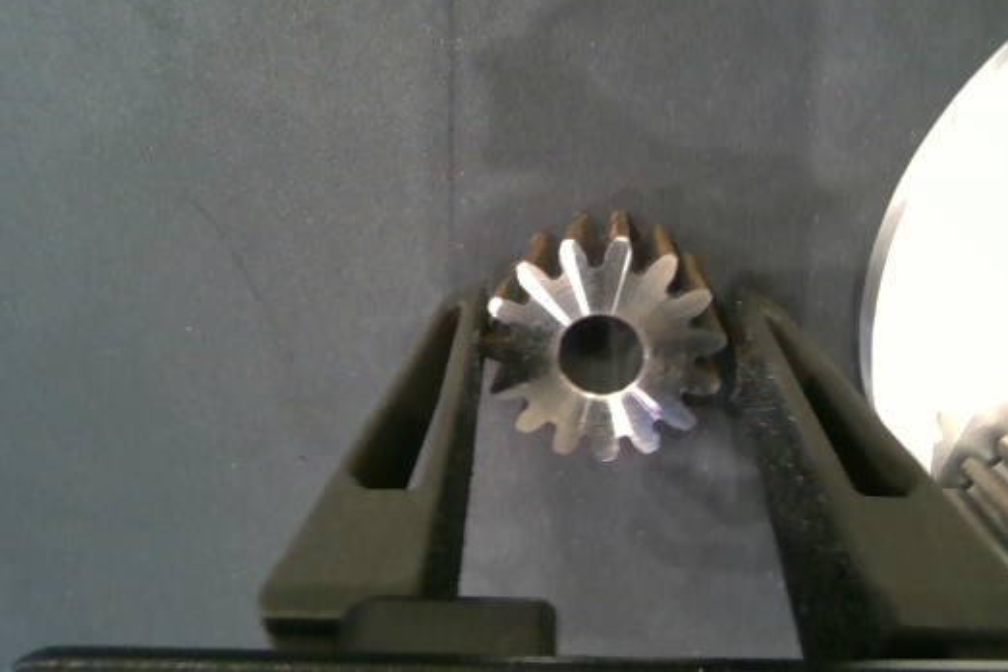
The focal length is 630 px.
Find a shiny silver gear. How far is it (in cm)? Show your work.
Pixel: (615, 294)
Endpoints: (497, 345), (719, 329)
Span in pixels = sqrt((719 - 497)^2 + (345 - 329)^2) = 223 px
True span ≈ 3.9 cm
Depth = focal length * true span / span in pixels = 630 * 3.9 / 223 = 11.0 cm
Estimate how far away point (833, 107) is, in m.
0.114
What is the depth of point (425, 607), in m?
0.062
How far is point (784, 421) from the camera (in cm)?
9.3
